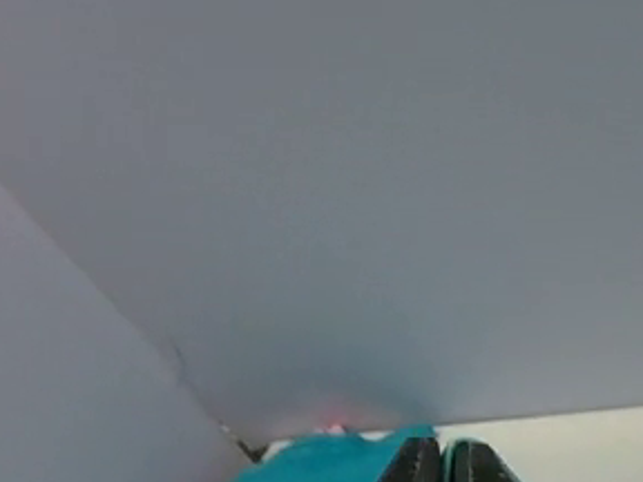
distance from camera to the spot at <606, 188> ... 618 millimeters
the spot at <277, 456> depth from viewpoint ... 948 millimeters
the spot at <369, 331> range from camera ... 824 millimeters
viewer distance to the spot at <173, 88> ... 733 millimeters
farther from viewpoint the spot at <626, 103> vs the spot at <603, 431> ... the spot at <603, 431>
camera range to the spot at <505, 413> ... 817 millimeters
